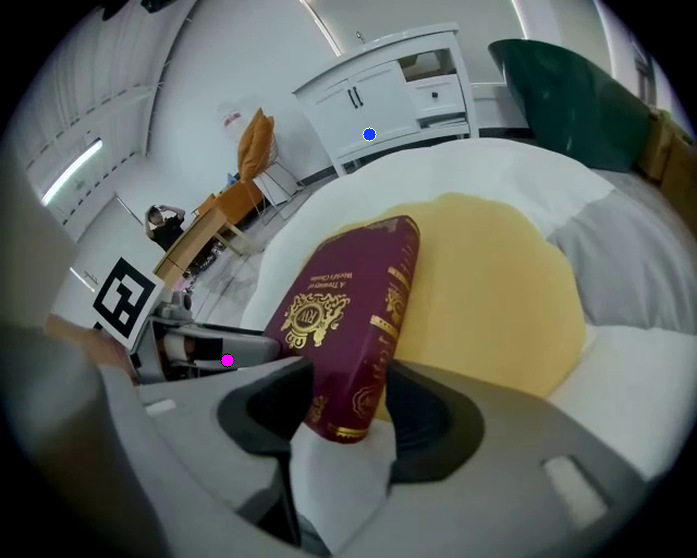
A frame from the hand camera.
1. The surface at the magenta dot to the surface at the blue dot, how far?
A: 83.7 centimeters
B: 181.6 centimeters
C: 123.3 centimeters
C: 123.3 centimeters
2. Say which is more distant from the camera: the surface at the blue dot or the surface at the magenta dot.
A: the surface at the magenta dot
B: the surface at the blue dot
B: the surface at the blue dot
